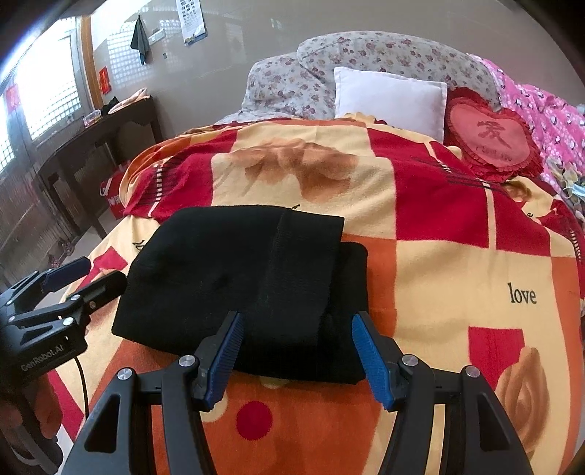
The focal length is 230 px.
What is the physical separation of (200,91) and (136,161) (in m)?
0.998

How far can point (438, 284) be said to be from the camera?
0.618ft

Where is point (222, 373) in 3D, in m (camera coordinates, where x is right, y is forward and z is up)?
(-0.028, 0.077, -0.045)

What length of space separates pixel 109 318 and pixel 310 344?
252 mm

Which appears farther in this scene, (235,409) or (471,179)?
(471,179)

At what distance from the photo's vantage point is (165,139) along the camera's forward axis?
1.424 m

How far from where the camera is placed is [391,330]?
0.169 meters

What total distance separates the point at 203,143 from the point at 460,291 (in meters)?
0.454

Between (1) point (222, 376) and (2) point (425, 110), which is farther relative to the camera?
(2) point (425, 110)

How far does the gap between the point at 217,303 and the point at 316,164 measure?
19.5cm

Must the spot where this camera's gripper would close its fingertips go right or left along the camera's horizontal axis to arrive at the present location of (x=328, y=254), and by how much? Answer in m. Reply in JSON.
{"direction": "right", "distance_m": 0.026}

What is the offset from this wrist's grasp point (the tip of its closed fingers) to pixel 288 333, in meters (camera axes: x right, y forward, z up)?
(-0.005, 0.006, -0.009)

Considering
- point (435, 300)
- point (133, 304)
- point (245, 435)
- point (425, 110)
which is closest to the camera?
point (245, 435)

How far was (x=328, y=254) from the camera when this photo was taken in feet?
0.567

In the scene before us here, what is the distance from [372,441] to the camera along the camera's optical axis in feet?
0.381

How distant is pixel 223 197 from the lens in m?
0.300

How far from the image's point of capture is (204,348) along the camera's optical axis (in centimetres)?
8.2

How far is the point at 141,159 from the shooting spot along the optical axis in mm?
508

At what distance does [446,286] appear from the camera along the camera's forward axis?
7.35 inches

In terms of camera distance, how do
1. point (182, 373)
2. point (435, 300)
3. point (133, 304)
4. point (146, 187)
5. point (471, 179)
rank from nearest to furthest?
point (182, 373)
point (133, 304)
point (435, 300)
point (471, 179)
point (146, 187)

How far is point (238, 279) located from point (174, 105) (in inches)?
67.61

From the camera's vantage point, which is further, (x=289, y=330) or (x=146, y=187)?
(x=146, y=187)

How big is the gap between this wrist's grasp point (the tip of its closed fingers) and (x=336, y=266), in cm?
6.3

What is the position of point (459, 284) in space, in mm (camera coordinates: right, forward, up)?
(170, 186, -26)

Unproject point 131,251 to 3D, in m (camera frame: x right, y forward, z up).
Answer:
(-0.247, 0.280, 0.011)

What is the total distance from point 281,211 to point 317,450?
0.194 meters

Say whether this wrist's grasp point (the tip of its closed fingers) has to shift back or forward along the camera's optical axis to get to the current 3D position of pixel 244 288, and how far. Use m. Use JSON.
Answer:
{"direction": "forward", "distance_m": 0.038}
